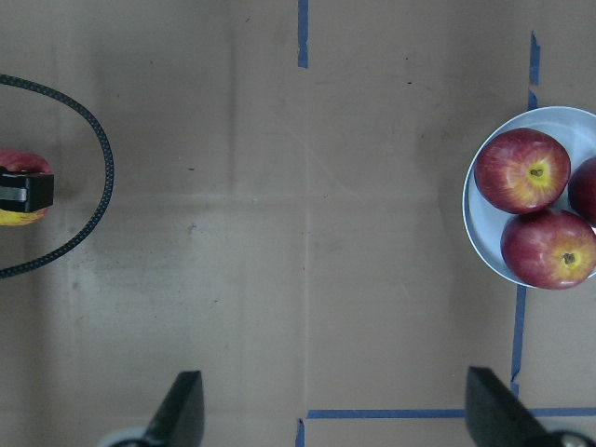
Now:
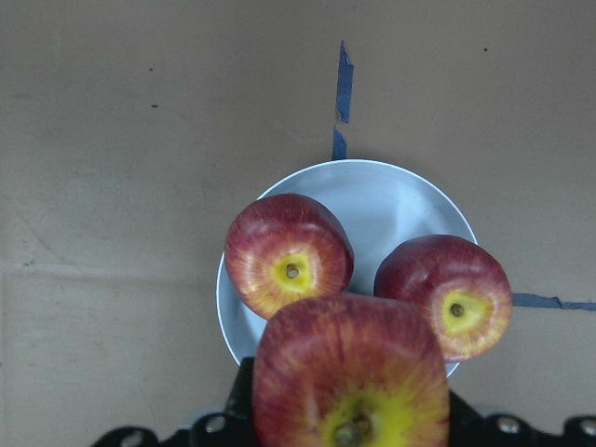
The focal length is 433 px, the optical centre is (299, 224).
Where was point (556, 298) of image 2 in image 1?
out of view
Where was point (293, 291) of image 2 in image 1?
[539, 184]
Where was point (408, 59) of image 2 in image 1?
[576, 39]
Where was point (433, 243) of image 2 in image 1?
out of view
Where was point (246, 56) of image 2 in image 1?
[469, 45]
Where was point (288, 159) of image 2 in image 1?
[498, 112]
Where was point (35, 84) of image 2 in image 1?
[331, 74]
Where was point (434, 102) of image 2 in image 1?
out of view
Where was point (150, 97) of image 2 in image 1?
[406, 77]
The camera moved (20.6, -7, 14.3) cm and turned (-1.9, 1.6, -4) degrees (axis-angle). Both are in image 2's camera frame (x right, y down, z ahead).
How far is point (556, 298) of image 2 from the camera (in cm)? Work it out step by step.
In image 1: out of view, so can't triangulate
Depth by eye ≈ 32.0 cm
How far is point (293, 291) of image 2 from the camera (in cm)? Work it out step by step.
In image 1: (539, 184)
Lens distortion: small
Corrected for the turn = (539, 184) rotated by (1.9, -1.6, 4) degrees = (527, 186)
Parallax in x = 527 - 293 = 234 px
Pixels from centre = 527 - 299 = 228 px
Depth = (focal length × move right - pixels from centre × move ahead) / parallax = (433 × 20.6 - 228 × 14.3) / 234 = (8919.8 - 3260.4) / 234 = 5659.4 / 234 = 24.2 cm
